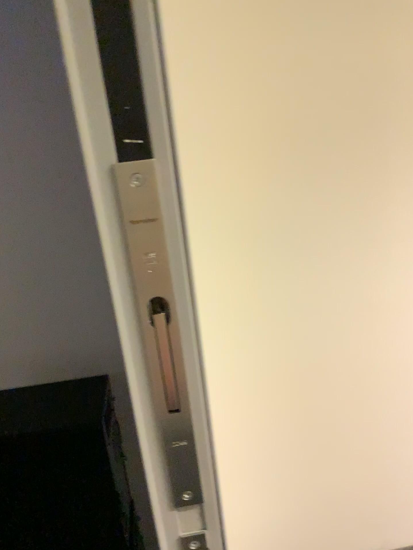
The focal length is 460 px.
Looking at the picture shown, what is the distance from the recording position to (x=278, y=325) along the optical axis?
4.36 feet

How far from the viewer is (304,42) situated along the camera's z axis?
42.2 inches

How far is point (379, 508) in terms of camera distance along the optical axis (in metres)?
1.64

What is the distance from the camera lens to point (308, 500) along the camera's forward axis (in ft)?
5.18

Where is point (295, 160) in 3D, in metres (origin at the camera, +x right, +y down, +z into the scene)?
(0.23, -0.29, 1.17)

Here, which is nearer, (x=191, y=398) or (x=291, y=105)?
(x=191, y=398)

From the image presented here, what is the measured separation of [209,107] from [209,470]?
891 mm

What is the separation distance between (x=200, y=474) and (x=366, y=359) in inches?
43.4

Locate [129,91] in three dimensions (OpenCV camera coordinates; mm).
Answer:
(-55, -130, 324)

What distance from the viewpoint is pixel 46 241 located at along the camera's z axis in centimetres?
116

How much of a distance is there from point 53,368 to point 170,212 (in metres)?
1.05

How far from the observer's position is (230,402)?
4.61ft

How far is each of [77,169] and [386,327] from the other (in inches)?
38.7

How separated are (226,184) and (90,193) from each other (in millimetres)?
490

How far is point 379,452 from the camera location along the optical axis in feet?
5.07

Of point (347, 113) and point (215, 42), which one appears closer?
point (215, 42)

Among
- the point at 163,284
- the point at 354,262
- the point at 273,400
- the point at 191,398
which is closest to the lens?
the point at 163,284

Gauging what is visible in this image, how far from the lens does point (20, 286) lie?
1188 mm

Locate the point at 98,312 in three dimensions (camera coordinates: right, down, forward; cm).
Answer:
(-29, 10, 123)

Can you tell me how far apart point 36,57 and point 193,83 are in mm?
357

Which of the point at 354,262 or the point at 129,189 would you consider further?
the point at 354,262

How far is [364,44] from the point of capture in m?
1.10

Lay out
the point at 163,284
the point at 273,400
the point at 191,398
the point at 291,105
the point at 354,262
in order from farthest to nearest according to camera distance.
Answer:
1. the point at 273,400
2. the point at 354,262
3. the point at 291,105
4. the point at 191,398
5. the point at 163,284
